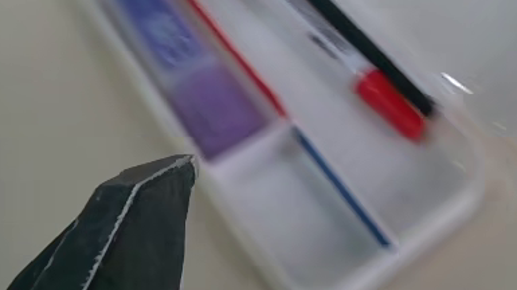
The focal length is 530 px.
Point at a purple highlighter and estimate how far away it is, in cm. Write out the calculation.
Position in the image: (216, 112)
Endpoints: (150, 74), (200, 40)
Span in the image = √((200 − 150)² + (74 − 40)²) = 60 px
True span ≈ 2.4 cm
Distance from the camera = focal length × true span / span in the image = 530 × 2.4 / 60 = 21.2 cm
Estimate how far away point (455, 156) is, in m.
0.201
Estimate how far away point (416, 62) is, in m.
0.216
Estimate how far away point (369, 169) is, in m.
0.200
